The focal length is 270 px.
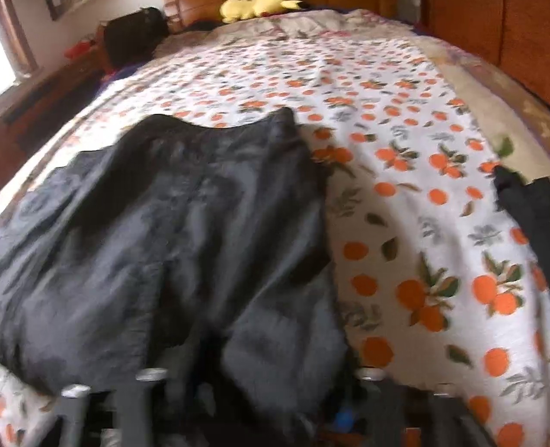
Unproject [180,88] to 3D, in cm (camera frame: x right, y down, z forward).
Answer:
(-22.7, -34.6, 57.6)

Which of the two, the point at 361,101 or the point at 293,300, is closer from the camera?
the point at 293,300

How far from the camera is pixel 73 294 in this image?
5.45 inches

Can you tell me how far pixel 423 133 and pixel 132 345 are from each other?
0.37 metres

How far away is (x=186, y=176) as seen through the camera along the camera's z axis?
22.5 cm

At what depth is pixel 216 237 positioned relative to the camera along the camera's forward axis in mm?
166

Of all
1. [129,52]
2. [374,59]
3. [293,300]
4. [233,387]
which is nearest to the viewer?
[233,387]

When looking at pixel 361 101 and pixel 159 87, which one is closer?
pixel 361 101

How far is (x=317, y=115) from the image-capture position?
348 mm

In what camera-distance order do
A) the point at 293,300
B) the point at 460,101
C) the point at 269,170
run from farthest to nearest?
1. the point at 460,101
2. the point at 269,170
3. the point at 293,300

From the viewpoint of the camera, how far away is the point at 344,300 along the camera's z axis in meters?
0.17

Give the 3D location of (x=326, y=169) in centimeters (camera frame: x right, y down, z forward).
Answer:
(5.2, -5.5, 26.5)

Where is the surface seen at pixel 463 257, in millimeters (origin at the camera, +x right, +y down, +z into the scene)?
(153, 22, 175)

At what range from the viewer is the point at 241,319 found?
12.3 cm

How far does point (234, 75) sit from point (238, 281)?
58.2 cm

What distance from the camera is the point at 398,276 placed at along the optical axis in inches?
6.96

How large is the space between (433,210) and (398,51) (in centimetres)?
62.1

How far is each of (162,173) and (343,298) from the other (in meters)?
0.19

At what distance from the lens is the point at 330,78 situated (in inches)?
18.02

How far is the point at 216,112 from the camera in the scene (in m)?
0.41

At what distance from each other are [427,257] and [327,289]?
105 mm

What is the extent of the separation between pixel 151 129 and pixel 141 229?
6.38 inches

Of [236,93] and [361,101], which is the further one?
[236,93]
